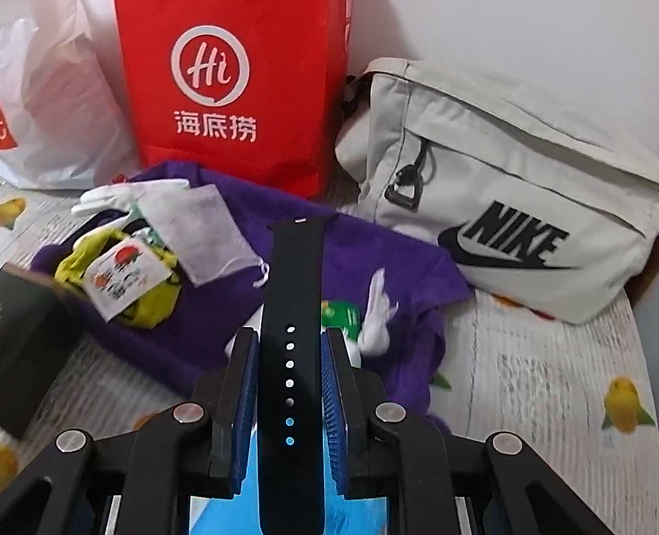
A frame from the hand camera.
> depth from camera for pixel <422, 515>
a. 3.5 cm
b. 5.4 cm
b
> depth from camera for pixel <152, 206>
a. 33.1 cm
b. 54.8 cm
a
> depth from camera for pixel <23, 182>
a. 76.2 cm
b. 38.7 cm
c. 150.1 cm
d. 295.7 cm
b
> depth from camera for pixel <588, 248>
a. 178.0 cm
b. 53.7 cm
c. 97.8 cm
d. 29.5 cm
d
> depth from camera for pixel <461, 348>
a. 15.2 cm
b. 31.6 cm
b
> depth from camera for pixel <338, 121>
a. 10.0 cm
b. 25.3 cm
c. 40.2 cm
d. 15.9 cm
c
